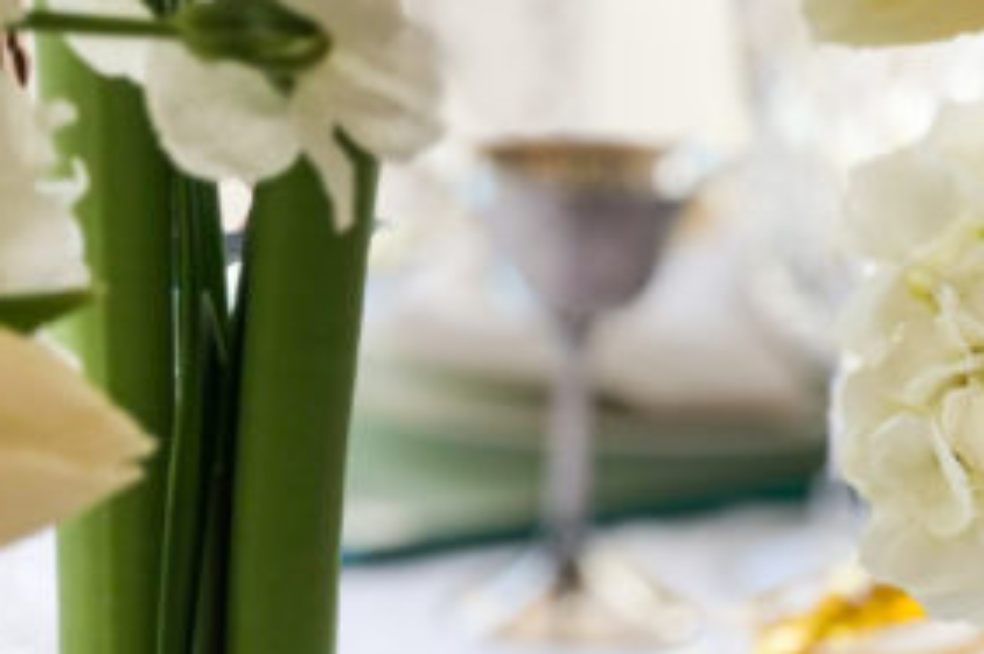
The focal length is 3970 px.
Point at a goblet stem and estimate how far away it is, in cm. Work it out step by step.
Pixel: (569, 449)
Edges: (565, 589), (576, 316)
Apparent size = √((576 − 565)² + (589 − 316)²) = 273 px
Real size ≈ 8.9 cm
Distance from the camera = focal length × real size ÷ apparent size = 3970 × 8.9 ÷ 273 = 129.4 cm
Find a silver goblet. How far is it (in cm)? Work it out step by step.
Pixel: (576, 281)
Edges: (583, 141), (583, 641)
Apparent size = 641 − 141 = 500 px
Real size ≈ 15.7 cm
Distance from the camera = focal length × real size ÷ apparent size = 3970 × 15.7 ÷ 500 = 124.7 cm
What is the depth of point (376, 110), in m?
0.365
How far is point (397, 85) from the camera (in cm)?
36.3
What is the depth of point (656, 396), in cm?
153.3
